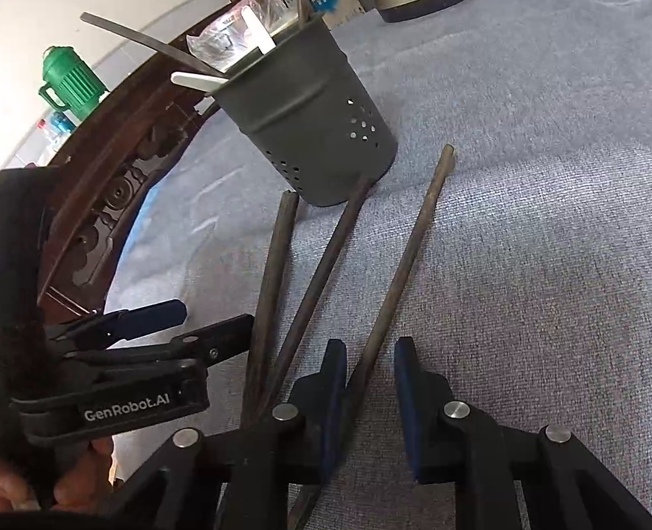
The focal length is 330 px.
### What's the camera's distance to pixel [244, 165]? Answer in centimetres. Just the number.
33.0

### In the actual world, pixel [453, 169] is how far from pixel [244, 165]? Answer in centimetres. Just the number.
23.3

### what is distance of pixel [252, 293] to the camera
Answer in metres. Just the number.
0.200

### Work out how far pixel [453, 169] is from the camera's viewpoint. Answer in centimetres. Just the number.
16.4

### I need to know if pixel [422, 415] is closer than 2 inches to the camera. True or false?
False

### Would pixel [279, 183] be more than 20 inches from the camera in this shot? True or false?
False

